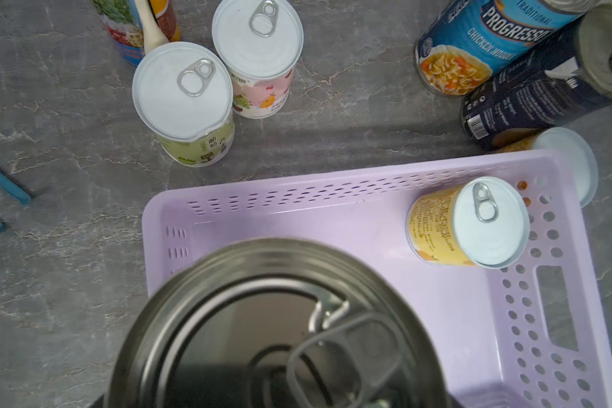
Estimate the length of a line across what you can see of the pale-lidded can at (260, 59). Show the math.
Actual span ≈ 6.2 cm
Edge pixels: (222, 59), (298, 59)
Span in pixels = 298 - 222 = 76 px
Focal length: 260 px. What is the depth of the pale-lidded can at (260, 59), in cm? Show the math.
Depth = focal length * actual span / span in pixels = 260 * 6.2 / 76 = 21.2 cm
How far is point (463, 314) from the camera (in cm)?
27.8
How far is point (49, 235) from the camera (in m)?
0.233
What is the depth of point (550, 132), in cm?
23.9
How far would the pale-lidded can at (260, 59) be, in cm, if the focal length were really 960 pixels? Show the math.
Depth = focal length * actual span / span in pixels = 960 * 6.2 / 76 = 78.3 cm
